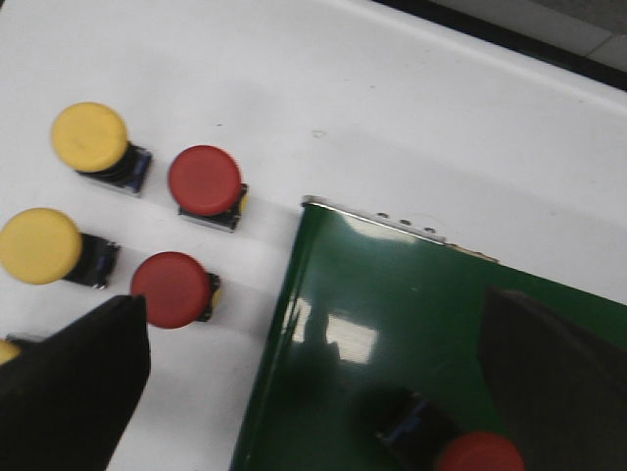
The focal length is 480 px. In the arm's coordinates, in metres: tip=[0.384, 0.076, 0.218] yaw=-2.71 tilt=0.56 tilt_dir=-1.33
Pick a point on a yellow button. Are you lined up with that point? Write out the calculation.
Yellow button: pixel (40, 240)
Where the gripper would land: (272, 328)
Gap right in the image ≈ -0.114 m
Gap up in the image ≈ 0.040 m
Image right, in the arm's axes = (cos(yaw), sin(yaw)) = (cos(-2.71), sin(-2.71)) = (-0.908, -0.418)
Image up, in the arm's axes = (-sin(yaw), cos(yaw)) = (0.418, -0.908)
Move = gap right × image right + gap up × image up = -0.114 × (-0.908, -0.418) + 0.040 × (0.418, -0.908) = (0.120, 0.011) m
Goal = tip + move = (0.384, 0.076) + (0.120, 0.011) = (0.504, 0.087) m
Length of the move = √(0.120² + 0.011²) = 0.121 m
Lined up (within 0.02 m)? 0.121 ≥ 0.02, so no
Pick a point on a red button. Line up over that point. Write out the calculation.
Red button: pixel (203, 177)
Where the gripper would land: (272, 328)
Gap right in the image ≈ -0.040 m
Gap up in the image ≈ 0.078 m
Image right, in the arm's axes = (cos(yaw), sin(yaw)) = (cos(-2.71), sin(-2.71)) = (-0.908, -0.418)
Image up, in the arm's axes = (-sin(yaw), cos(yaw)) = (0.418, -0.908)
Move = gap right × image right + gap up × image up = -0.040 × (-0.908, -0.418) + 0.078 × (0.418, -0.908) = (0.069, -0.054) m
Goal = tip + move = (0.384, 0.076) + (0.069, -0.054) = (0.453, 0.022) m
Length of the move = √(0.069² + (-0.054)²) = 0.088 m
Lined up before moving (within 0.02 m)? 0.088 ≥ 0.02, so no
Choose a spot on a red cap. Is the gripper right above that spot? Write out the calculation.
Red cap: pixel (477, 450)
Where the gripper would land: (272, 328)
Gap right in the image ≈ 0.078 m
Gap up in the image ≈ -0.041 m
Image right, in the arm's axes = (cos(yaw), sin(yaw)) = (cos(-2.71), sin(-2.71)) = (-0.908, -0.418)
Image up, in the arm's axes = (-sin(yaw), cos(yaw)) = (0.418, -0.908)
Move = gap right × image right + gap up × image up = 0.078 × (-0.908, -0.418) + (-0.041) × (0.418, -0.908) = (-0.088, 0.005) m
Goal = tip + move = (0.384, 0.076) + (-0.088, 0.005) = (0.296, 0.081) m
Length of the move = √((-0.088)² + 0.005²) = 0.088 m
Lined up (within 0.02 m)? 0.088 ≥ 0.02, so no
